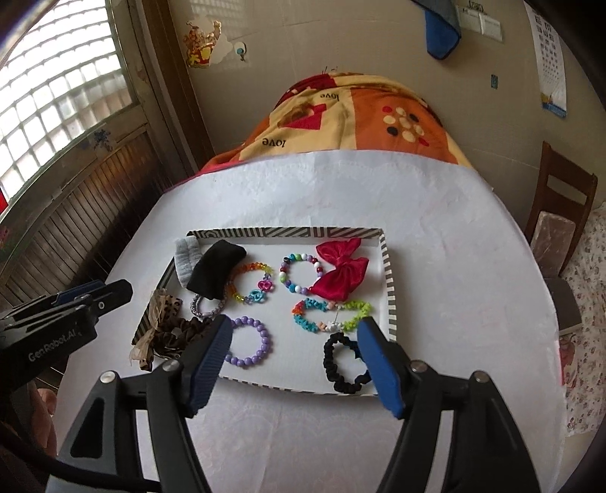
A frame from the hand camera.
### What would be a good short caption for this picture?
Bracelets and hair accessories in a tray

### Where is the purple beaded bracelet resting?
The purple beaded bracelet is in the white tray with the striped rim, which sits on the table.

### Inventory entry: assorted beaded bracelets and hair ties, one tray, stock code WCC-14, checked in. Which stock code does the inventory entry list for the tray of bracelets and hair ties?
The inventory entry lists the stock code WCC-14.

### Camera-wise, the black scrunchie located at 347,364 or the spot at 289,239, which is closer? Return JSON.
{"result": "black scrunchie located at 347,364"}

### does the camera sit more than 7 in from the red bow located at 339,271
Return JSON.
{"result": true}

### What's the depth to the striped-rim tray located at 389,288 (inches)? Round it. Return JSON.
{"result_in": 10}

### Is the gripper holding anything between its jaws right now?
No, nothing

